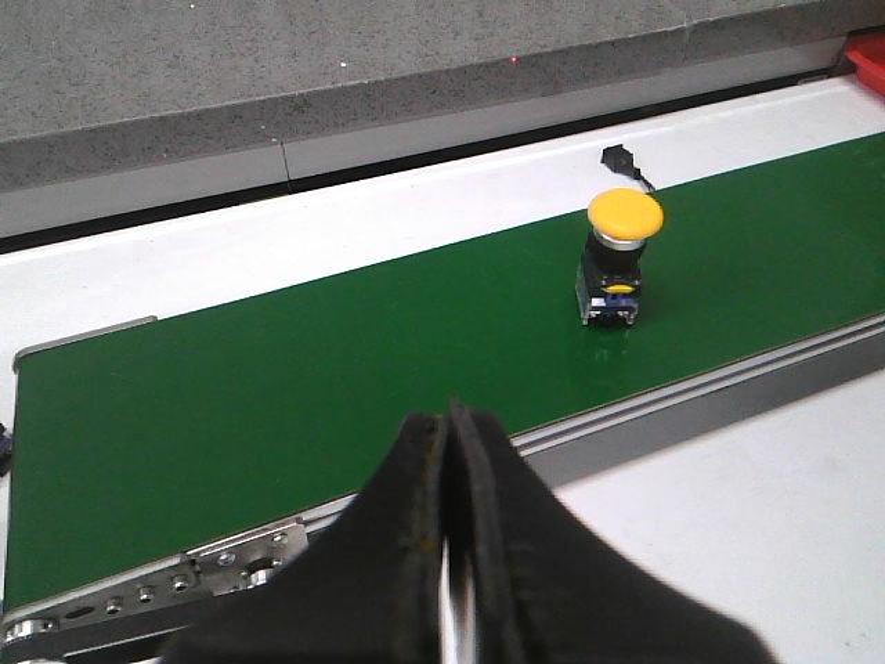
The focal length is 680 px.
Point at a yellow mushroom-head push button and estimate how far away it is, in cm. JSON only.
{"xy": [625, 215], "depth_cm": 34.7}
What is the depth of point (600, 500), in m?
0.394
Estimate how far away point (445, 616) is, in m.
0.110
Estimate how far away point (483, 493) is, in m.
0.088
